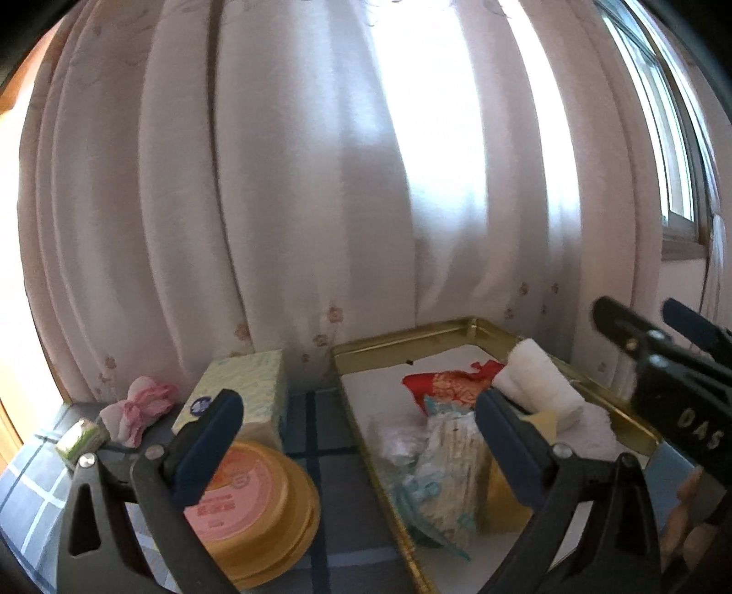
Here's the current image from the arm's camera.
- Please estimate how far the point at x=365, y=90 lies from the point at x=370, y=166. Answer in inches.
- 3.3 in
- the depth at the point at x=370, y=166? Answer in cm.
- 24.2 cm
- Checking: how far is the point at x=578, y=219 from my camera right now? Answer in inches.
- 11.2 in
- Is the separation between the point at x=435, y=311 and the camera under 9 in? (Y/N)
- N
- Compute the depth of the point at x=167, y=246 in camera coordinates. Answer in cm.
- 23.3 cm
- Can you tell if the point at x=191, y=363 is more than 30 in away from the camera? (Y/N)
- N
